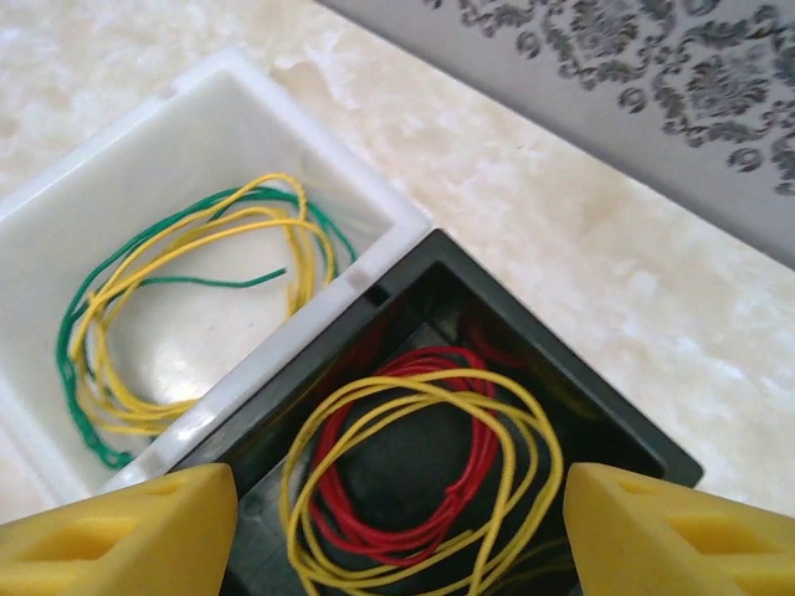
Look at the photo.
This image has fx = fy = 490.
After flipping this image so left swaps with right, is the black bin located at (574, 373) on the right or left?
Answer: left
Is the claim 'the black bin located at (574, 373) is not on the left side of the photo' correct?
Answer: yes
